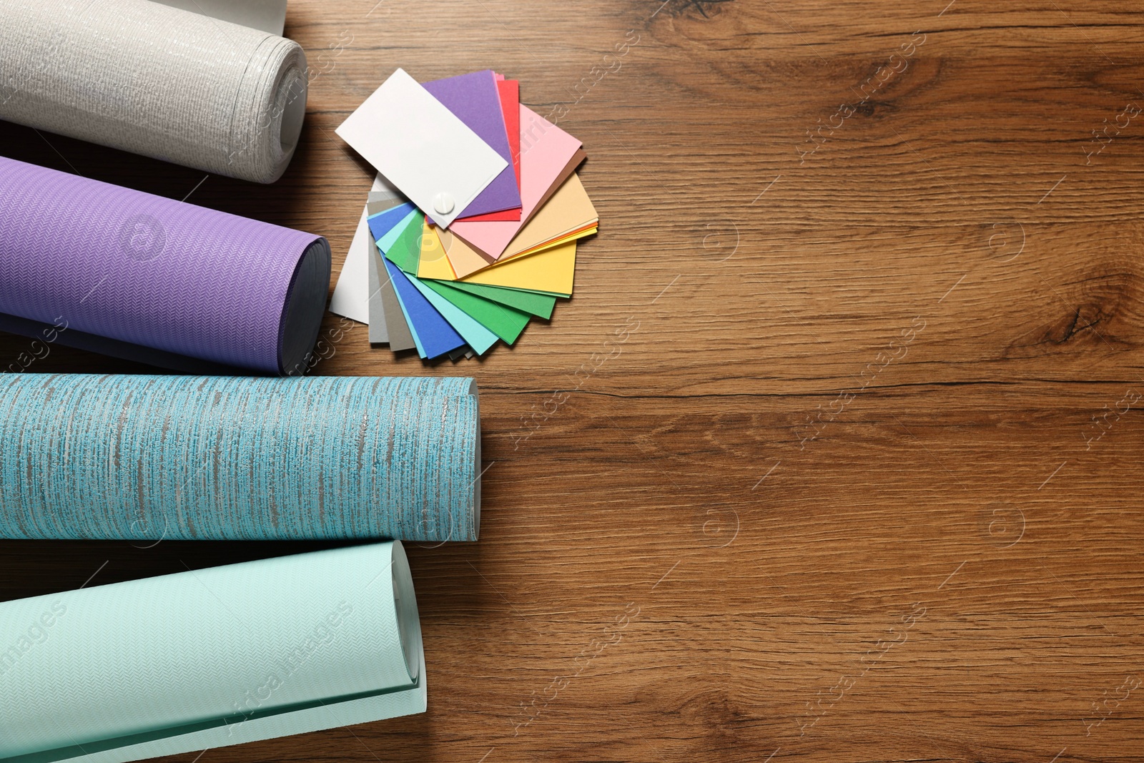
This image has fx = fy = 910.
What's the z-distance of the yellow swatch near [533, 272] from the camera?
1) 0.527 metres 2) 0.239 metres
-> 1)
How far does the camera sit from the green swatch near [510, 297]?
1) 0.325 metres 2) 0.201 metres 3) 0.525 metres
-> 3)
the depth at the white swatch near [421, 146]?
1) 1.736 metres 2) 0.525 metres 3) 0.783 metres 4) 1.166 metres
-> 2)
Estimate the camera's range to the purple swatch near [487, 127].
1) 0.109 metres 2) 0.050 metres 3) 0.240 metres 4) 0.528 metres
-> 4)
In this picture, how far from the camera is the spot at [505, 613]?
1) 0.349 metres 2) 1.143 metres 3) 0.519 metres 4) 0.770 metres
-> 3)
